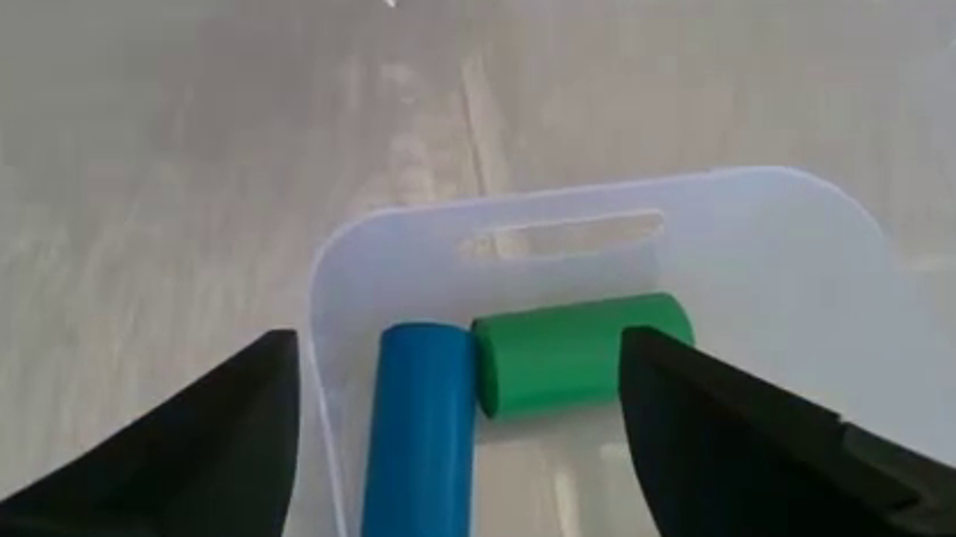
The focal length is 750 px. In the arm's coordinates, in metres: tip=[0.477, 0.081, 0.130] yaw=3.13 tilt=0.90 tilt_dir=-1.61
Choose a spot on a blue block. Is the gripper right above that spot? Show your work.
Blue block: at (420, 452)
Where the gripper would land: (408, 513)
Gap right in the picture ≈ 0.004 m
Gap up in the picture ≈ 0.015 m
Picture right, in the arm's axes = (cos(yaw), sin(yaw)) = (cos(3.13), sin(3.13)) = (-1.000, 0.012)
Picture up, in the arm's axes = (-sin(yaw), cos(yaw)) = (-0.012, -1.000)
Move = gap right × picture right + gap up × picture up = 0.004 × (-1.000, 0.012) + 0.015 × (-0.012, -1.000) = (-0.004, -0.015) m
Target = tip + move = (0.477, 0.081) + (-0.004, -0.015) = (0.473, 0.066) m
Distance to move = √((-0.004)² + (-0.015)²) = 0.016 m
Lined up (within 0.02 m)? 0.016 < 0.02, so yes
